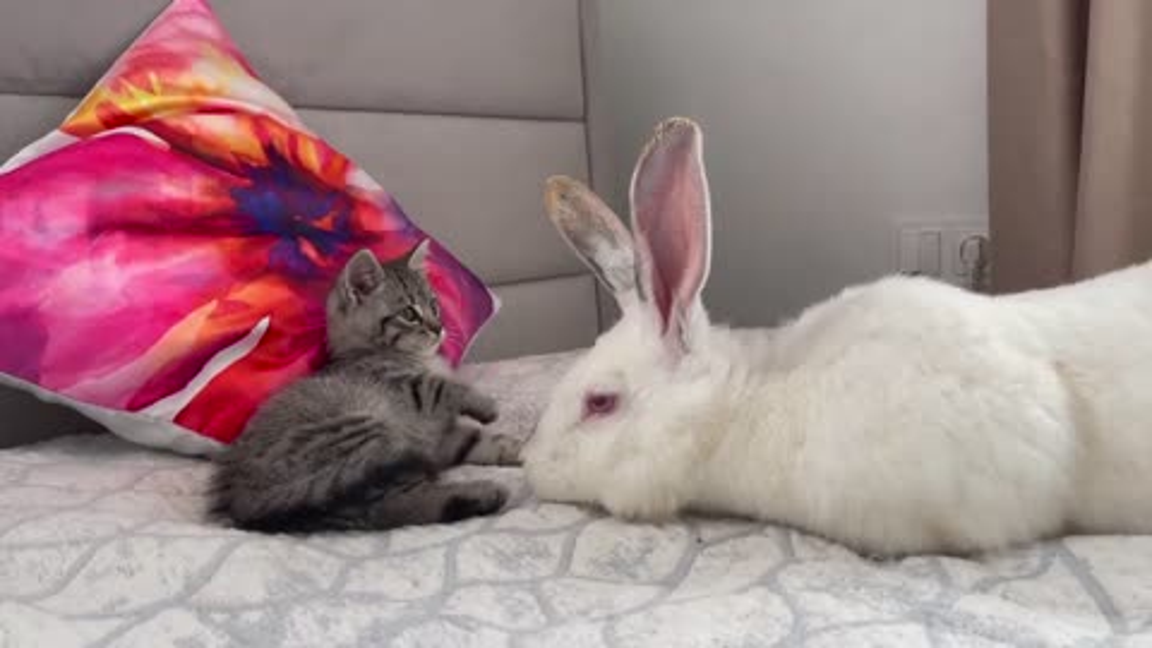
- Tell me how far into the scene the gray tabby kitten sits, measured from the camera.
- I'd estimate 104.3 cm.
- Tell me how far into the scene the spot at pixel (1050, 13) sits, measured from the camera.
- I'd estimate 131.6 cm.
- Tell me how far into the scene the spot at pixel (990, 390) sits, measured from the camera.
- I'd estimate 87.4 cm.
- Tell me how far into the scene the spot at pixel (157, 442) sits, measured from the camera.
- I'd estimate 109.4 cm.
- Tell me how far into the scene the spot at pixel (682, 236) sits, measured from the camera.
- I'd estimate 93.2 cm.
